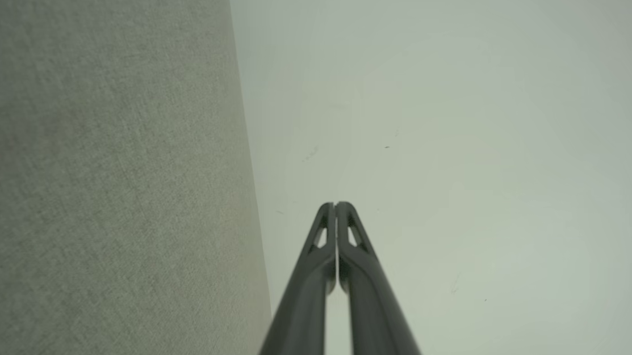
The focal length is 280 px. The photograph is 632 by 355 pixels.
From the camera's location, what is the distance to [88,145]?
4.96 inches

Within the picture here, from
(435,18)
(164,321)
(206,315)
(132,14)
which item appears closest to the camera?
(132,14)

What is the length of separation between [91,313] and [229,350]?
0.221 metres

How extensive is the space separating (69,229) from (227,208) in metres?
0.154

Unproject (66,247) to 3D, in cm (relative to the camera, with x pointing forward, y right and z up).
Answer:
(12.0, -10.7, -3.0)

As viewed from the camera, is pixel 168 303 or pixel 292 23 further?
pixel 292 23

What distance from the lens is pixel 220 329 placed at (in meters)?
0.284

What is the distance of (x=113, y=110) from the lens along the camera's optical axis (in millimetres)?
137

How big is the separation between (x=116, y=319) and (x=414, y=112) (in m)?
0.496

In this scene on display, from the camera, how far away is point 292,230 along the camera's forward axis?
0.718 metres

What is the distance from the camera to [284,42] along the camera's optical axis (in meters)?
0.503

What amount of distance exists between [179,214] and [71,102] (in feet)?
0.323

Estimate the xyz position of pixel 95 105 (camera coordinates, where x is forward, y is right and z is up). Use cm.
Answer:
(12.7, -10.1, 3.3)

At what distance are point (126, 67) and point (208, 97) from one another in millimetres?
85

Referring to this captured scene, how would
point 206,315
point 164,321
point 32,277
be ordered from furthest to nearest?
point 206,315 > point 164,321 > point 32,277

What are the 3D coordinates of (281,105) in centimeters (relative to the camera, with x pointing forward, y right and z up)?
(55.7, -6.9, 14.5)

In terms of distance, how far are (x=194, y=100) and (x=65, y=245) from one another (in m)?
0.123

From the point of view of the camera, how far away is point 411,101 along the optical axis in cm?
49.7

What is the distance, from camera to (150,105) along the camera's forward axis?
0.162 m

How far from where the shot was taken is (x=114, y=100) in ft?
0.450

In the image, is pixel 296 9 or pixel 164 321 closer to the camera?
pixel 164 321

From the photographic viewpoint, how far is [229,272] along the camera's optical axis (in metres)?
0.288

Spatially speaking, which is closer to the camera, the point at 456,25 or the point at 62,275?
the point at 62,275
